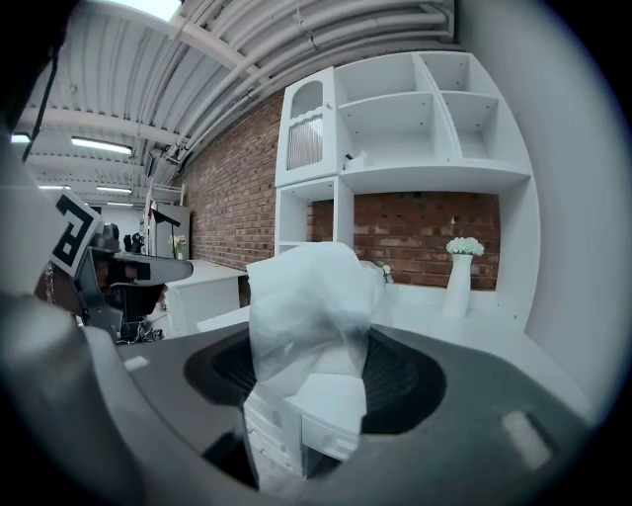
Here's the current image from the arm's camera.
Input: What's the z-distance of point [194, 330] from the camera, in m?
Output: About 0.764 m from the camera.
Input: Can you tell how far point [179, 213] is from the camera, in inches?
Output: 64.8 in.
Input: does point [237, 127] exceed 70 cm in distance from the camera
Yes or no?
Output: yes
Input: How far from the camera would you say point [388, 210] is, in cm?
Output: 68.8 cm or so.
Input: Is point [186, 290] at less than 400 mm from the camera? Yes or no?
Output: no
